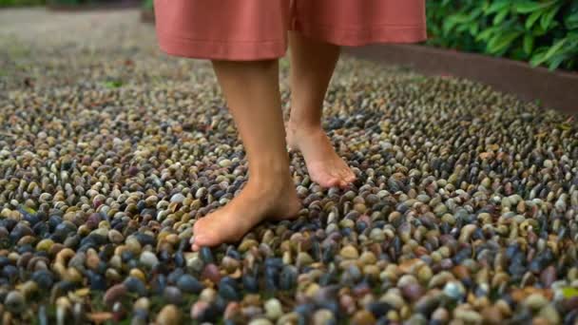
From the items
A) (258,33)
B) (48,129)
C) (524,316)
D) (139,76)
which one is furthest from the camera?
(139,76)

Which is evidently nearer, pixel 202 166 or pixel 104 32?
pixel 202 166

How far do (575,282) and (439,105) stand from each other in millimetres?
1834

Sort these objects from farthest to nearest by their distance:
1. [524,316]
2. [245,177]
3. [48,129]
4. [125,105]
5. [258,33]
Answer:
[125,105]
[48,129]
[245,177]
[258,33]
[524,316]

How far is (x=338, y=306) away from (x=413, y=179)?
2.72ft

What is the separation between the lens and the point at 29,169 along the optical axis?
7.07 ft

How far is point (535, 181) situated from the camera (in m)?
1.93

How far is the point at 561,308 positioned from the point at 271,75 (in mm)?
745

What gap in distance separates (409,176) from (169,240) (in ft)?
2.64

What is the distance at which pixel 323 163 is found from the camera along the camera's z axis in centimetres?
194

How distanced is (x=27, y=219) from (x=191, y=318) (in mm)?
671

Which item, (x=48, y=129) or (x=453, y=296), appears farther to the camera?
(x=48, y=129)

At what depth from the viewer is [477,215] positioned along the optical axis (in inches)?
65.0

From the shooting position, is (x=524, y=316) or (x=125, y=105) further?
(x=125, y=105)

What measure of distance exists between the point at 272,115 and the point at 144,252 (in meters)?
0.41

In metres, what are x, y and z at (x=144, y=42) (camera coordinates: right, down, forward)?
(-1.38, -1.15, 6.35)

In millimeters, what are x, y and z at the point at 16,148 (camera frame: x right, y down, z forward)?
(-993, -50, 2426)

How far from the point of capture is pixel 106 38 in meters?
6.75

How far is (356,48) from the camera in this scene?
4.99m

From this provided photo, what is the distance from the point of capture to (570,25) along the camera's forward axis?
2678mm

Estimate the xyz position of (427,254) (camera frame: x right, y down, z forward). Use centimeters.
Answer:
(30, 20, 143)

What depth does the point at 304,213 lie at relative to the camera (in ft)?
5.43

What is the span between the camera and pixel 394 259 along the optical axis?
1.41 metres
